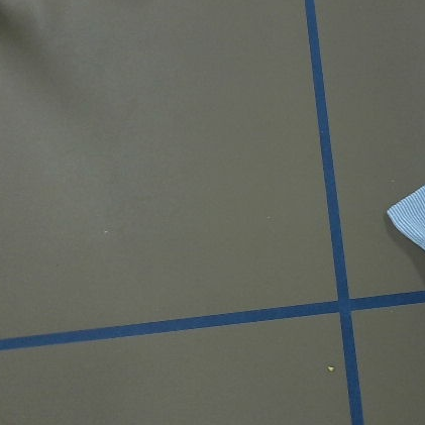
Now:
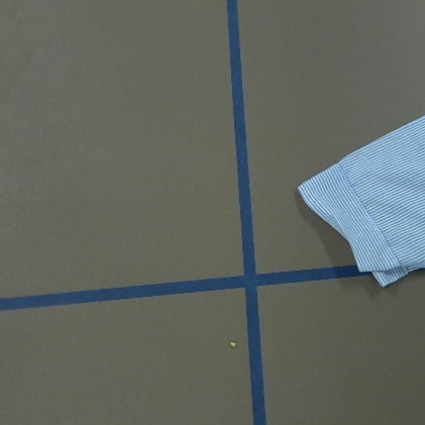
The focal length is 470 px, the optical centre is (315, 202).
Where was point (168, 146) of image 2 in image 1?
[260, 178]
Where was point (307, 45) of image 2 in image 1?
[388, 70]
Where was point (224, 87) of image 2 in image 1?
[310, 117]
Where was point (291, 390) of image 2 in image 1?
[391, 415]
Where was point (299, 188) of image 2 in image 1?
[388, 212]
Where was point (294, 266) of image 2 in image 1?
[387, 290]
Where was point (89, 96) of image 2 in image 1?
[187, 135]
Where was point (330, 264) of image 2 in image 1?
[424, 288]
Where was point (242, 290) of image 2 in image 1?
[337, 315]
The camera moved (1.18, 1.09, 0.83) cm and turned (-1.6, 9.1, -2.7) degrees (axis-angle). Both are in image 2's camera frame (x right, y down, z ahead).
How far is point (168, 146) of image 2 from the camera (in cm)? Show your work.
Same point in image 1: (260, 178)
Lens distortion: small
Without the rotation = (260, 178) rotated by (1.6, -9.1, 2.7) degrees = (184, 159)
Shift in x = 184 - 168 = 16 px
Pixels from centre = 184 - 315 = -131 px
Depth = (focal length * move right - pixels from centre * move ahead) / shift = (470 * 1.18 - (-131) * 0.83) / 16 = (554.6 - (-108.73)) / 16 = 663.33 / 16 = 41.5 cm
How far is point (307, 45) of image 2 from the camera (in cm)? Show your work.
Same point in image 1: (388, 70)
Lens distortion: small
Without the rotation = (388, 70) rotated by (1.6, -9.1, 2.7) degrees = (319, 59)
Shift in y = 59 - 45 = 14 px
Pixels from centre = 59 - 202 = -143 px
Depth = (focal length * move down - pixels from centre * move ahead) / shift = (470 * 1.09 - (-143) * 0.83) / 14 = (512.3 - (-118.69)) / 14 = 630.99 / 14 = 45.1 cm
